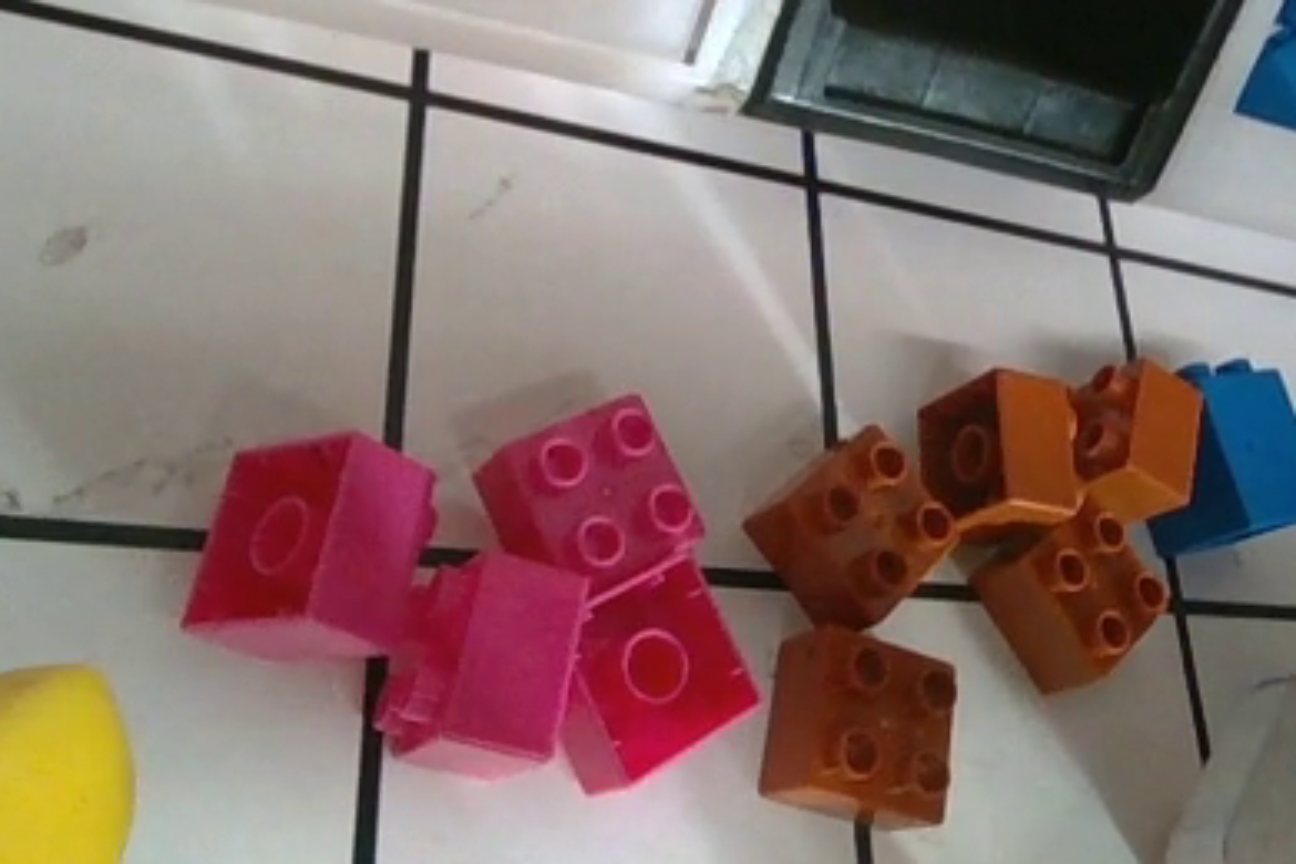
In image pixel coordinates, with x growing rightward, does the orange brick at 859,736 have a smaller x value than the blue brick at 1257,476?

yes

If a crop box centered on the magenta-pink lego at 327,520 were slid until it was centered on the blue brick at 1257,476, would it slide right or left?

right

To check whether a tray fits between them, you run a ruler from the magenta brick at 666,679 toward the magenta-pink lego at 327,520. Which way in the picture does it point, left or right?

left

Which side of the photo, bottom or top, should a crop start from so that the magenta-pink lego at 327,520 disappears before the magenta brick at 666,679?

top

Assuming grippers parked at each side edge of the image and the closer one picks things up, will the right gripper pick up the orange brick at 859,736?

yes

